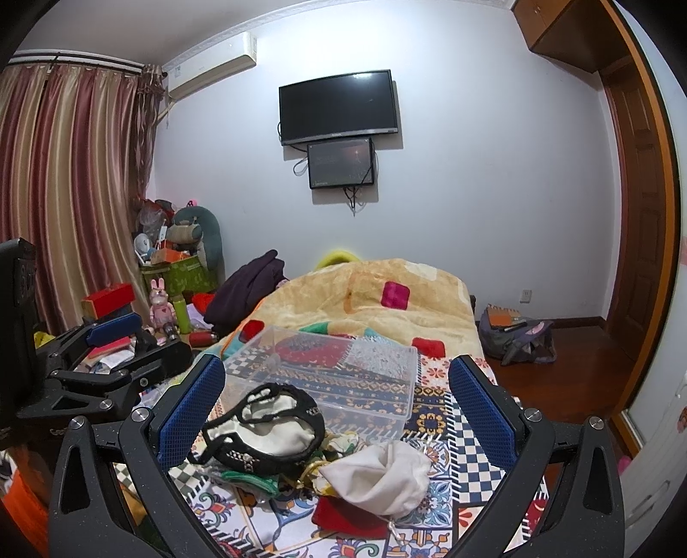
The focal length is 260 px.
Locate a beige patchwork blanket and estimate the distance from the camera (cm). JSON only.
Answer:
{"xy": [387, 296], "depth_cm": 81.8}

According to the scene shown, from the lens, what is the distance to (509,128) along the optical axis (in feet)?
3.875

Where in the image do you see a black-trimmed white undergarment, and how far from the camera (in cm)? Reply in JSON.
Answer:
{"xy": [269, 432], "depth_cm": 24.1}

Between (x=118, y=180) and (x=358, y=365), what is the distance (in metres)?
2.173

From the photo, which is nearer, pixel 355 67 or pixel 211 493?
pixel 211 493

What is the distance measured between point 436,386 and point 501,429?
17.77 inches

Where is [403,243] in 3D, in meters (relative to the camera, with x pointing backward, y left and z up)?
(-1.595, -0.420, 0.253)

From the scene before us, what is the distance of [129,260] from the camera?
151.4 centimetres

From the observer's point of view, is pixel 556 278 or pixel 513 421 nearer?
pixel 513 421

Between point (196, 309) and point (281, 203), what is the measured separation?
890 millimetres

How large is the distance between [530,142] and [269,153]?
1751 mm

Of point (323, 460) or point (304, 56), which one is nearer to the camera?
point (323, 460)

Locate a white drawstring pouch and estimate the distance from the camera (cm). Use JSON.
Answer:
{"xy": [380, 477], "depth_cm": 18.9}

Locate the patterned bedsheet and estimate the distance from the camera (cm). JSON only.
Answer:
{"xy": [464, 447], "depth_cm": 26.9}

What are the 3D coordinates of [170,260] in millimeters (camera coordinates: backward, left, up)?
(-1503, 1084, 156)

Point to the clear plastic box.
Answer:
(344, 374)

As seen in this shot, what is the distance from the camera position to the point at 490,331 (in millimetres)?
1268

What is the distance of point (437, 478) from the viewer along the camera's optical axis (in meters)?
0.230

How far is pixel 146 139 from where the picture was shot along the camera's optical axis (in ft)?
5.264

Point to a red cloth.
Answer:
[344,517]

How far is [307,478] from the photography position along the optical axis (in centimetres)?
21.4

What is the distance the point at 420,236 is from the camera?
1.555 meters

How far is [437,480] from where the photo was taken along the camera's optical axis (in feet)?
0.745
